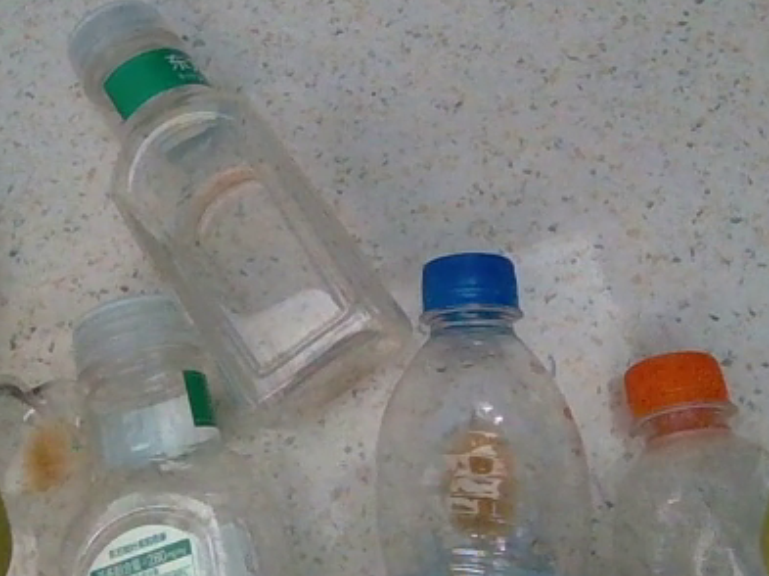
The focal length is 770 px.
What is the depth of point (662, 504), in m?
0.21
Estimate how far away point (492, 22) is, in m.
0.31
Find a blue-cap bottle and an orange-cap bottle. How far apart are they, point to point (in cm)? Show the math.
Blue-cap bottle: pixel (472, 473), depth ~ 20.6 cm
Orange-cap bottle: pixel (685, 522), depth ~ 20.4 cm
Difference in the image plane ~ 5.9 cm
Depth difference = 20.6 - 20.4 = 0.2 cm
Total distance = sqrt(difference in the image plane**2 + depth difference**2) = sqrt(5.9**2 + 0.2**2) = 5.9 cm
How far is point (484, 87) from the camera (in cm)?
30.1
